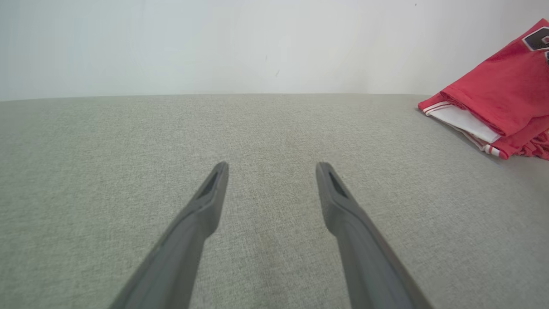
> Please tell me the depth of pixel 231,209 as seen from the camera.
around 6.5 inches
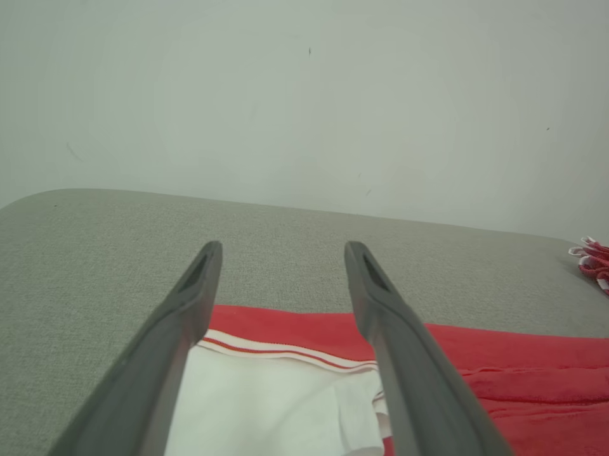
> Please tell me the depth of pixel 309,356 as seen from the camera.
around 8.6 inches
